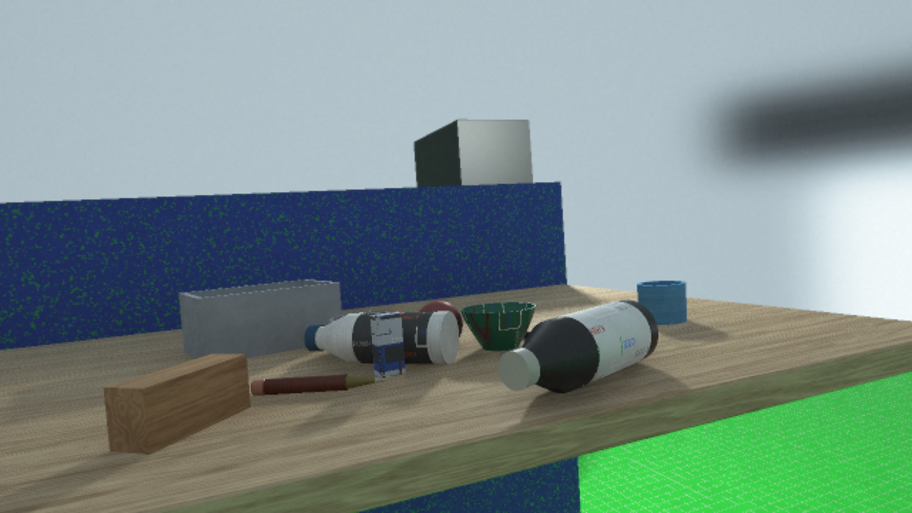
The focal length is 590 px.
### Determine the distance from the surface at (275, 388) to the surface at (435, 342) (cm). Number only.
15.7

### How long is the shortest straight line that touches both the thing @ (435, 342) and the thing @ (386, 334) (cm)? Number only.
0.6

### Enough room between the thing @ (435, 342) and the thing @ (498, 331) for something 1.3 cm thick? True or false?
True.

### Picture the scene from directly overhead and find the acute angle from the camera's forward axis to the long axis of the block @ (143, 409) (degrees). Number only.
19

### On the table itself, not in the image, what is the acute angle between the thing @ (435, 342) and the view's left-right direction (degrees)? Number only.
20

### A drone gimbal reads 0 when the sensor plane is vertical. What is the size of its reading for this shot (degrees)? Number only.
3

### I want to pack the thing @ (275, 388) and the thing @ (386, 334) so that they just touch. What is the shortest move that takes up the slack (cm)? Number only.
3.2

